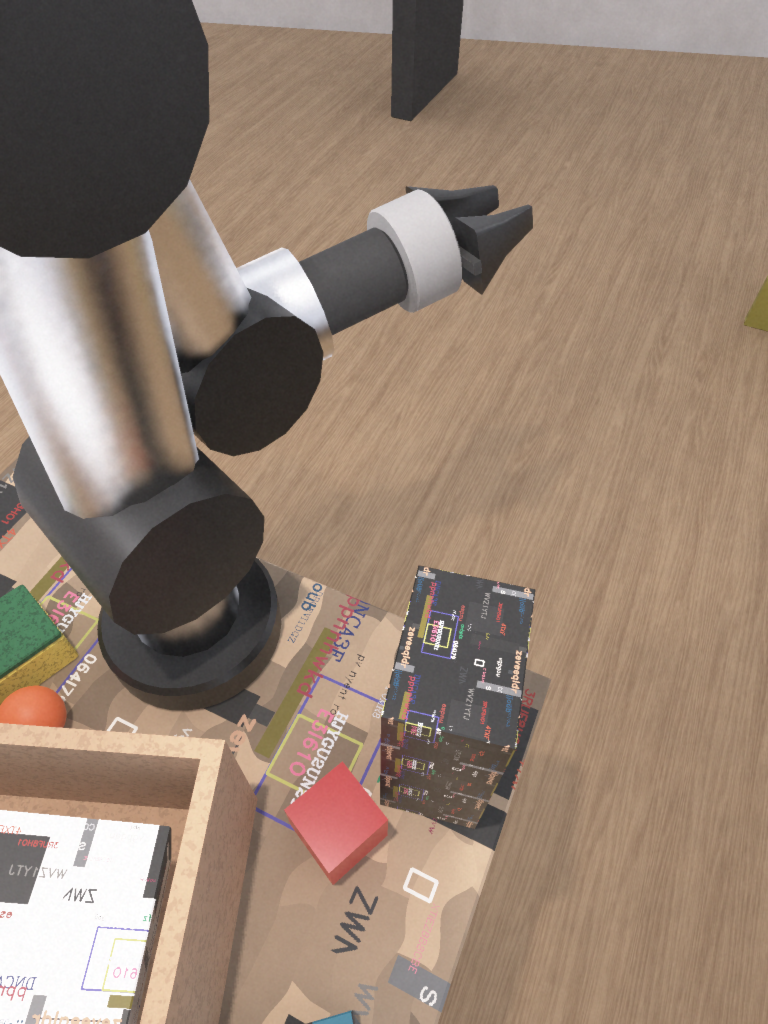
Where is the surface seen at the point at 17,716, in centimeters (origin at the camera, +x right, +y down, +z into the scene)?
(-23.8, 13.3, 44.0)

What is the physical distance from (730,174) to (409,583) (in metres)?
1.85

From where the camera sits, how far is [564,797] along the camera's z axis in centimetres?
102.9

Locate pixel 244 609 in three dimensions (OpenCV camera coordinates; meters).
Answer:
(-0.102, 0.071, 0.496)

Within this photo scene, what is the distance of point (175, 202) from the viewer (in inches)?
11.17

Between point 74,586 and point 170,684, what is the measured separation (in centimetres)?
14.7

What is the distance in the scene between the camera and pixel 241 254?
1.88 metres

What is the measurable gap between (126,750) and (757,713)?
3.557 ft

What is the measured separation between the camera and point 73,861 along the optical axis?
1.024 feet

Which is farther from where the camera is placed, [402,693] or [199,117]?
[402,693]

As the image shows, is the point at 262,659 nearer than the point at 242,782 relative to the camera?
No

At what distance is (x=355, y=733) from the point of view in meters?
0.48

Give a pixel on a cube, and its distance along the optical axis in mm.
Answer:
(337, 822), 401 mm

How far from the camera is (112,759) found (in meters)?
0.36

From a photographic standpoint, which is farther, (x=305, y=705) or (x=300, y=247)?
(x=300, y=247)

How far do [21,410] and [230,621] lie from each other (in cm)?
22.5

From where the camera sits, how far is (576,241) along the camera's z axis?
193.1 cm

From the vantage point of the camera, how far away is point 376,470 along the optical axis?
1414 mm
